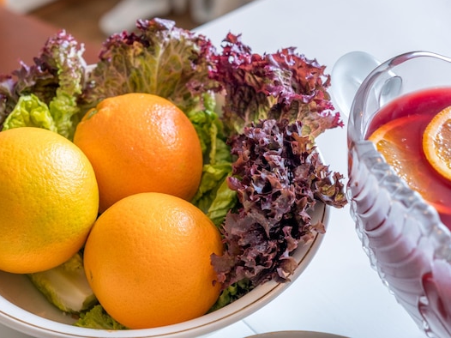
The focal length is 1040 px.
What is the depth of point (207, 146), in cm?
69.7
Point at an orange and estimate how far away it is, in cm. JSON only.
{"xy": [23, 201], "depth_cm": 58.9}
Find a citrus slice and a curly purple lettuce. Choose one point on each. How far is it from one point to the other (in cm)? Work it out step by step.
Citrus slice: at (398, 148), depth ≈ 59.7 cm
Curly purple lettuce: at (273, 159), depth ≈ 60.1 cm
Gap across the image ≈ 7.2 cm
Depth gap = 60.1 − 59.7 = 0.4 cm
Total distance = √(gap across the image² + depth gap²) = √(7.2² + 0.4²) = 7.2 cm
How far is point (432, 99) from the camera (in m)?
0.635
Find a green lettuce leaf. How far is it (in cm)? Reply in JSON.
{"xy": [155, 64], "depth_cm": 69.7}
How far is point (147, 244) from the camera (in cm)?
58.5
